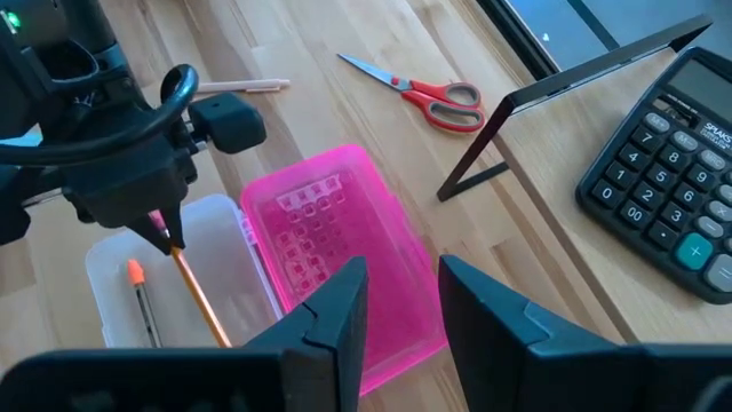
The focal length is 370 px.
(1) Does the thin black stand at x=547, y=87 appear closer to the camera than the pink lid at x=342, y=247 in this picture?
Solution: yes
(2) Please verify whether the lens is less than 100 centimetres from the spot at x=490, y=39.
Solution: yes
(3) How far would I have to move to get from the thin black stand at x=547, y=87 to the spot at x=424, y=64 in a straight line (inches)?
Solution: 9.7 inches
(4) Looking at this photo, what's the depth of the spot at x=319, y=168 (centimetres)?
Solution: 39.0 centimetres
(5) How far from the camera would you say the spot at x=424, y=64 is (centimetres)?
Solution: 47.1 centimetres
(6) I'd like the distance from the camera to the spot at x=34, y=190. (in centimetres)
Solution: 20.9 centimetres
